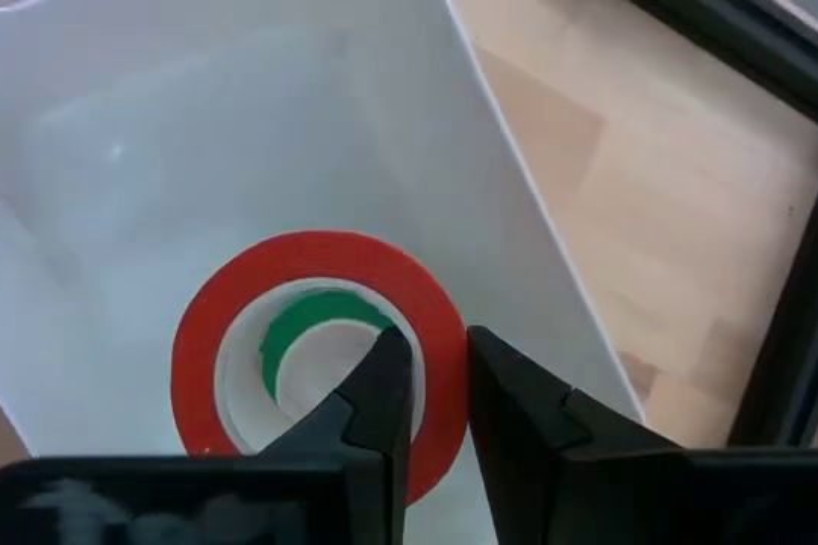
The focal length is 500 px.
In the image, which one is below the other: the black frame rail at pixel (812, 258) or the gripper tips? In the image, the gripper tips are below the black frame rail at pixel (812, 258).
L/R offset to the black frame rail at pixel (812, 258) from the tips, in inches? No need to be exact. Measured sideways from the fingers, the position of the black frame rail at pixel (812, 258) is 7 in to the right.
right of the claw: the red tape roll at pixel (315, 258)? no
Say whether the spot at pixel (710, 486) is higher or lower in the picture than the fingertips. The spot at pixel (710, 486) is lower in the picture.
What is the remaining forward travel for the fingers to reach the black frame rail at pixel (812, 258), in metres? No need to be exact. Along where the gripper points, the separation between its tips and the black frame rail at pixel (812, 258) is 0.13 m.
